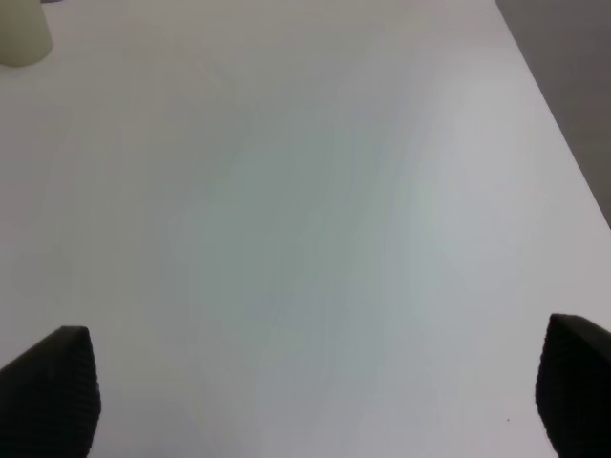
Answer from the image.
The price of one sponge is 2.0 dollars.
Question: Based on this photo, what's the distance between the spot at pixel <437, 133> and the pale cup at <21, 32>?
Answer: approx. 365 mm

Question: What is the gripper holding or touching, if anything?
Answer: The gripper does not appear to be holding or touching anything.

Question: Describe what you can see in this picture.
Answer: A mostly bare, pale tabletop is seen from above, with dark gripper fingers at the lower left and right and part of a pale beige object in the top left corner.

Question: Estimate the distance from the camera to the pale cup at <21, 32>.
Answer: approx. 497 mm

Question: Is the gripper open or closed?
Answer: The gripper is open, with its two dark fingers wide apart.

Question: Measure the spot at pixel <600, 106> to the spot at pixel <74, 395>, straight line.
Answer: approx. 952 mm

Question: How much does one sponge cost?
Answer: 2.0 dollars

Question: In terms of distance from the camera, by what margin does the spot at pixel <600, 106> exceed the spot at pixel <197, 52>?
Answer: approx. 343 mm

